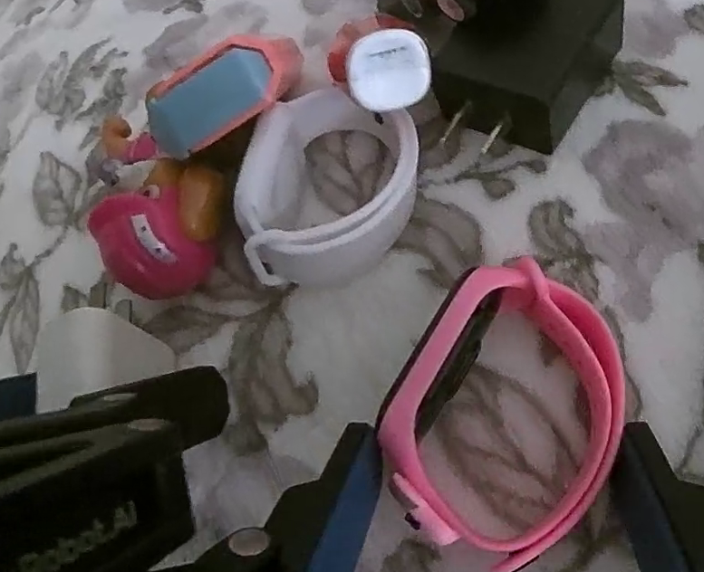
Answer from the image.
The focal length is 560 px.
The real-world distance between the spot at x=612, y=352 and the spot at x=450, y=567 is approximately 6.3 centimeters.
Of the pair the spot at x=305, y=349 and the spot at x=586, y=480, the one farther out is the spot at x=305, y=349.
From where the picture was taken, the spot at x=615, y=546 is about 10.5 centimeters away.
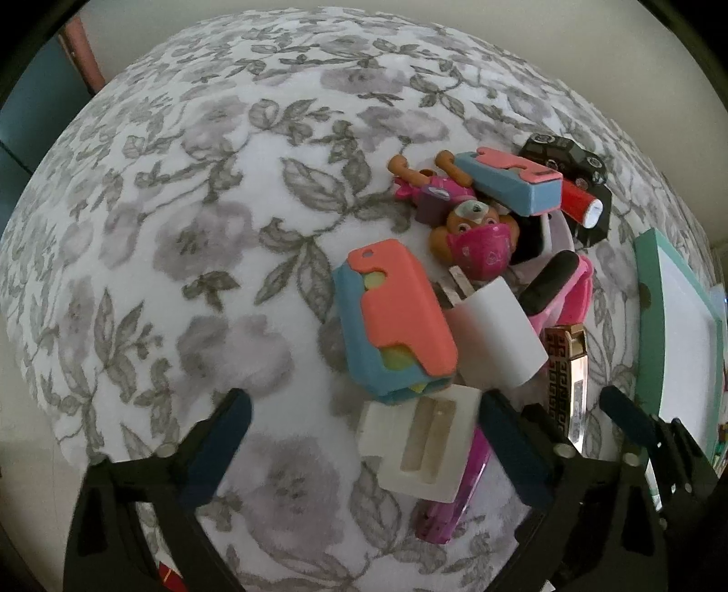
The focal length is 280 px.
The real-world distance between the spot at x=475, y=383 and the spot at x=181, y=391 is approximately 15.0 centimeters.
Of the pair the spot at x=490, y=108 and the spot at x=475, y=383, the one farther out is the spot at x=490, y=108.
From where the picture was taken, the spot at x=376, y=367 is about 10.2 centimeters away.
